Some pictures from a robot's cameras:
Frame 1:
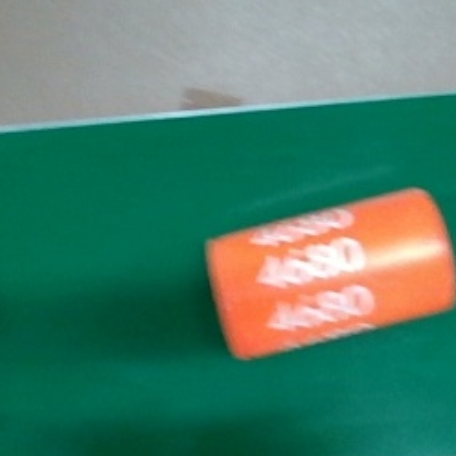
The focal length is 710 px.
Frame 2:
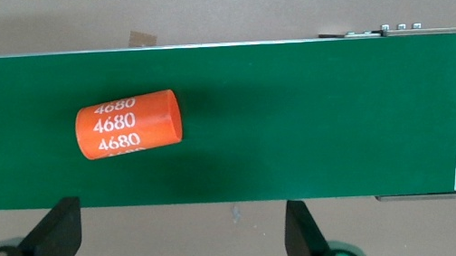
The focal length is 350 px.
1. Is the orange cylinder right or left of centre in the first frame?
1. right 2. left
1. right
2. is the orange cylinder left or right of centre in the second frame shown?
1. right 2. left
2. left
